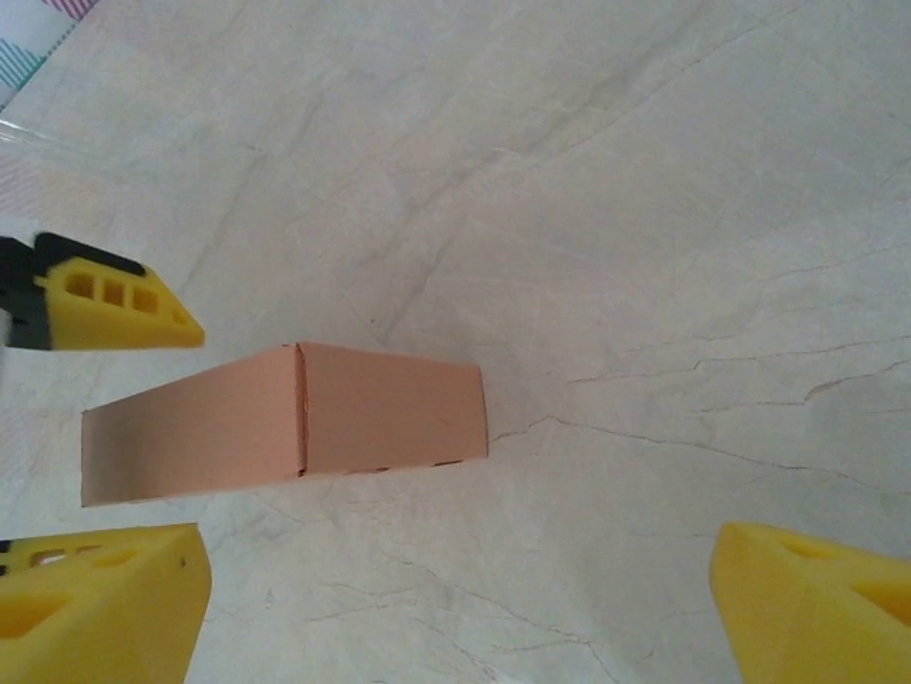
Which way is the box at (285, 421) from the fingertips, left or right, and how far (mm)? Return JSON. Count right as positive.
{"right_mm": -51}
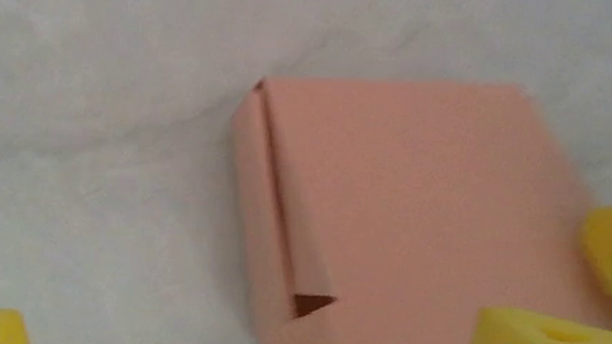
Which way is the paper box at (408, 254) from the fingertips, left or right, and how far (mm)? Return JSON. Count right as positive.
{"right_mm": 58}
